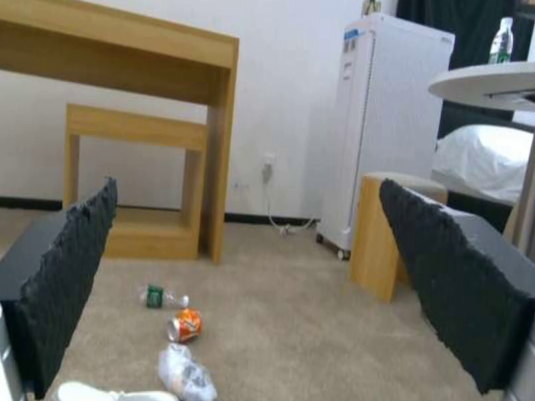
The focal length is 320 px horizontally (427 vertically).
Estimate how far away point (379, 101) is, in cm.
174.8
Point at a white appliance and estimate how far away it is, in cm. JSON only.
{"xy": [384, 124], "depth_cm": 177.5}
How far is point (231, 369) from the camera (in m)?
0.877
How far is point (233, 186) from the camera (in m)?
2.184
